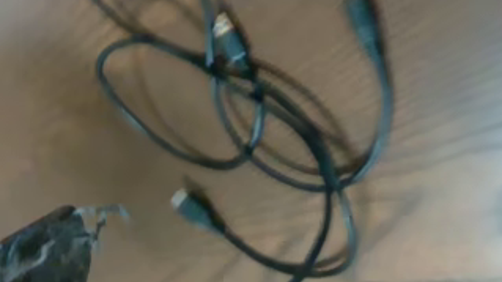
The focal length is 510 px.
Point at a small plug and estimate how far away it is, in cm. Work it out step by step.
Pixel: (189, 202)
Endpoints: (179, 191), (220, 232)
Size in the image = √((220 − 179)² + (232 − 191)²) = 58 px
Physical size ≈ 4.9 cm
Distance = focal length × physical size ÷ size in the image = 510 × 4.9 ÷ 58 = 43.1 cm
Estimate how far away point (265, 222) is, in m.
0.40
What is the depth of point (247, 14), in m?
0.34
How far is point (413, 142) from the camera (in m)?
0.30
